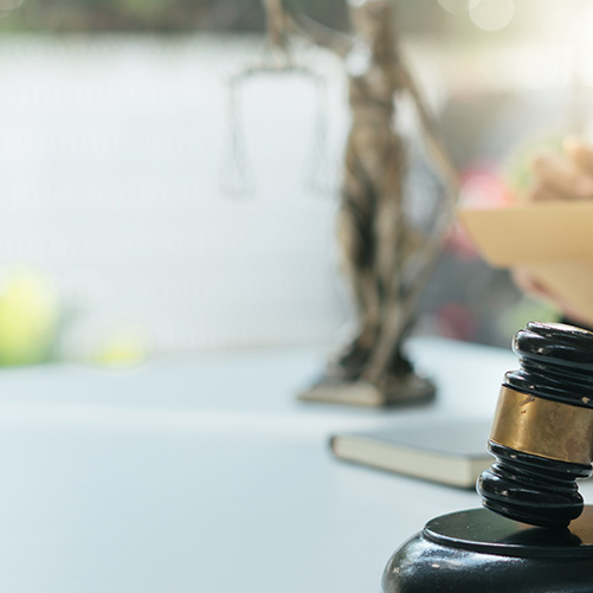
The lady justice statue at <373, 195> vs the black gavel head at <547, 424>, which is nearer the lens? -> the black gavel head
Quick one: depth of the gold band on gavel at <546, 427>? -> 23.7 inches
distance the round gavel base at <556, 567> and the black gavel head at <547, 424> -> 1.8 inches
